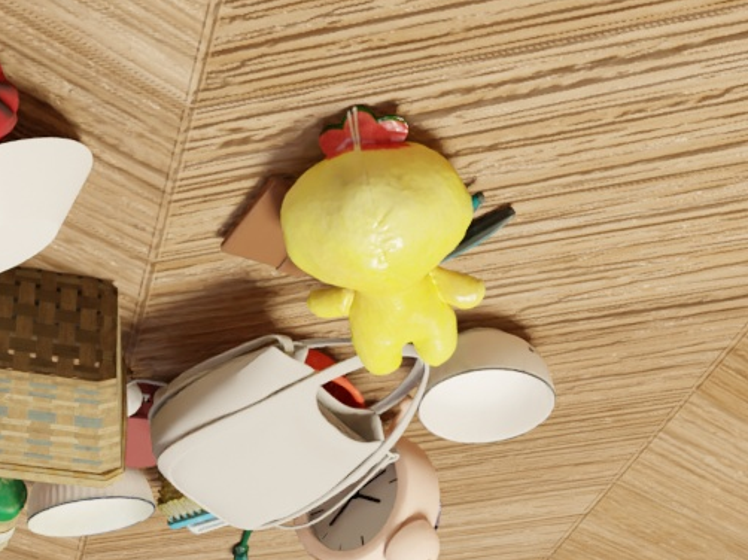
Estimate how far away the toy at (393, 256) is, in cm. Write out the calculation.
Endpoints: (368, 112), (368, 371)
Real size ≈ 18.3 cm
Size in pixels = 371 − 112 = 259 px
Focal length ≈ 1370 px
Depth = focal length × real size / size in pixels = 1370 × 18.3 / 259 = 96.8 cm
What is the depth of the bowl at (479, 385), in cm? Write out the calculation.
Endpoints: (420, 401), (555, 401)
Real size ≈ 11.2 cm
Size in pixels = 555 − 420 = 135 px
Depth = focal length × real size / size in pixels = 1370 × 11.2 / 135 = 113.7 cm
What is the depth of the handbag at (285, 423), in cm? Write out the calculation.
Endpoints: (166, 478), (426, 365)
Real size ≈ 23.1 cm
Size in pixels = √((426 − 166)² + (478 − 365)²) = 283 px
Depth = focal length × real size / size in pixels = 1370 × 23.1 / 283 = 111.8 cm
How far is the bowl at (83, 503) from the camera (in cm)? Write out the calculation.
Endpoints: (25, 515), (155, 495)
Real size ≈ 12.1 cm
Size in pixels = √((155 − 25)² + (515 − 495)²) = 132 px
Depth = focal length × real size / size in pixels = 1370 × 12.1 / 132 = 125.6 cm
